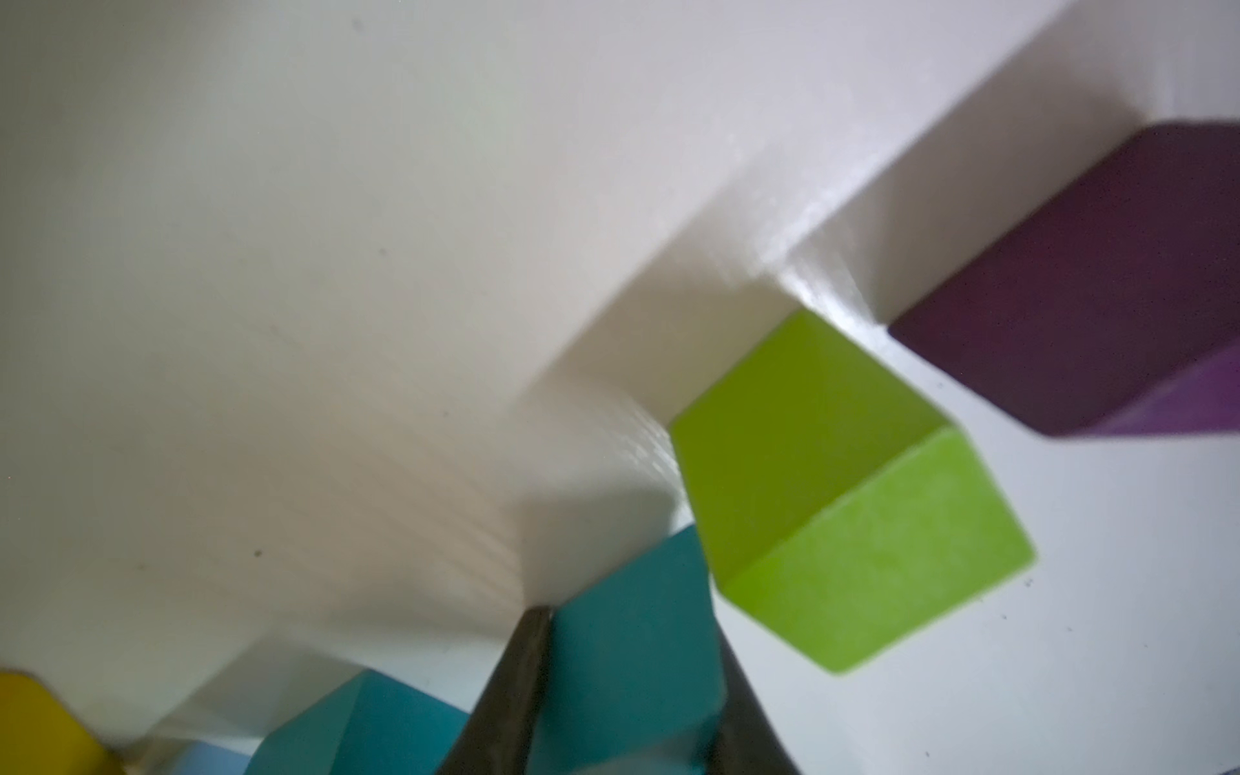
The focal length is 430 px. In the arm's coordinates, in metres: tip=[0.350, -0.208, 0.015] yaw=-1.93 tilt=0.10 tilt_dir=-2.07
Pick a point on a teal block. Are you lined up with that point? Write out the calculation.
Teal block: at (632, 671)
Spot straight below the gripper: (617, 615)
Error right in the image ≈ 0.001 m
Error up in the image ≈ 0.017 m (as if seen from straight overhead; perspective puts the point's pixel below the landing spot)
Image right, in the arm's axes = (cos(yaw), sin(yaw)) = (cos(-1.93), sin(-1.93)) = (-0.352, -0.936)
Image up, in the arm's axes = (-sin(yaw), cos(yaw)) = (0.936, -0.352)
Move = error right × image right + error up × image up = 0.001 × (-0.352, -0.936) + 0.017 × (0.936, -0.352) = (0.016, -0.007) m
New position = tip + move = (0.350, -0.208) + (0.016, -0.007) = (0.366, -0.215) m
Distance to move = √(0.016² + (-0.007)²) = 0.017 m
Lined up (within 0.02 m)? 0.017 < 0.02, so yes
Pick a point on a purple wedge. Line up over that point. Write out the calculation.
Purple wedge: at (1100, 283)
Spot straight below the gripper: (617, 615)
Error right in the image ≈ 0.055 m
Error up in the image ≈ 0.075 m
Image right, in the arm's axes = (cos(yaw), sin(yaw)) = (cos(-1.93), sin(-1.93)) = (-0.352, -0.936)
Image up, in the arm's axes = (-sin(yaw), cos(yaw)) = (0.936, -0.352)
Move = error right × image right + error up × image up = 0.055 × (-0.352, -0.936) + 0.075 × (0.936, -0.352) = (0.051, -0.078) m
New position = tip + move = (0.350, -0.208) + (0.051, -0.078) = (0.401, -0.286) m
Distance to move = √(0.051² + (-0.078)²) = 0.093 m
Already lined up (within 0.02 m)? 0.093 ≥ 0.02, so no
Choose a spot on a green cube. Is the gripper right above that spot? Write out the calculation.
Green cube: at (852, 497)
Spot straight below the gripper: (617, 615)
Error right in the image ≈ 0.022 m
Error up in the image ≈ 0.058 m
Image right, in the arm's axes = (cos(yaw), sin(yaw)) = (cos(-1.93), sin(-1.93)) = (-0.352, -0.936)
Image up, in the arm's axes = (-sin(yaw), cos(yaw)) = (0.936, -0.352)
Move = error right × image right + error up × image up = 0.022 × (-0.352, -0.936) + 0.058 × (0.936, -0.352) = (0.047, -0.041) m
New position = tip + move = (0.350, -0.208) + (0.047, -0.041) = (0.397, -0.249) m
Distance to move = √(0.047² + (-0.041)²) = 0.062 m
Lined up (within 0.02 m)? 0.062 ≥ 0.02, so no
